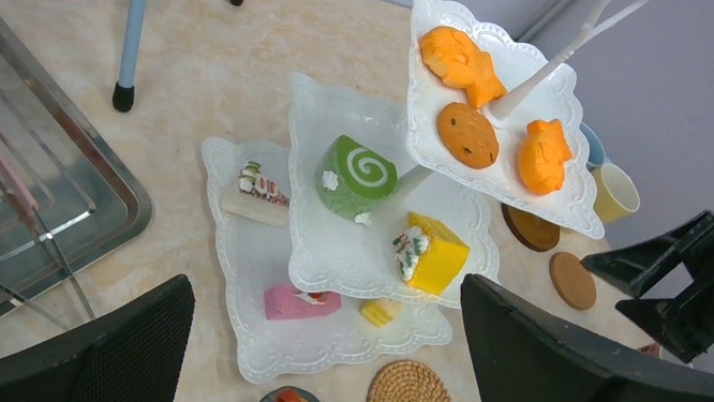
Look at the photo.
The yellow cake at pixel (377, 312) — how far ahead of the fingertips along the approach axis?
15.7 centimetres
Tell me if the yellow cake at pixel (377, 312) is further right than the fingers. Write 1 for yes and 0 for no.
1
